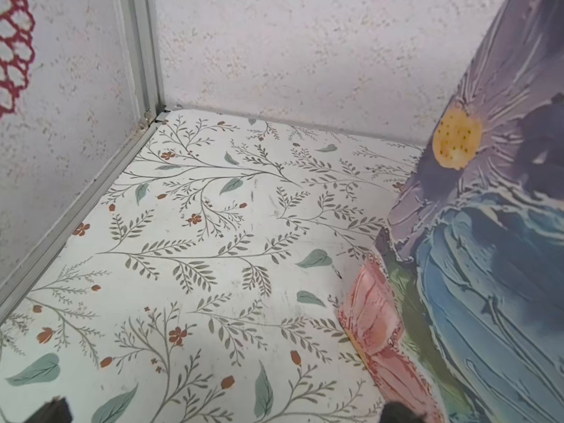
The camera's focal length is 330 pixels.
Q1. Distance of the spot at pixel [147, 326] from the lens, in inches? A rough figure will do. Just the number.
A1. 9

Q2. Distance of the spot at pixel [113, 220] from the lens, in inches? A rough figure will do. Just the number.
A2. 11

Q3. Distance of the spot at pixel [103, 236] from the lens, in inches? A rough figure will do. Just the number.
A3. 11

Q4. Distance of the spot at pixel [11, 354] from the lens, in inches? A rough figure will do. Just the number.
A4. 8

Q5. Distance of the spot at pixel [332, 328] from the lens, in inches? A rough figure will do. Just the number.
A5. 10

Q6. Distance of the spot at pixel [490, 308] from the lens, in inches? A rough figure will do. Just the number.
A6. 5

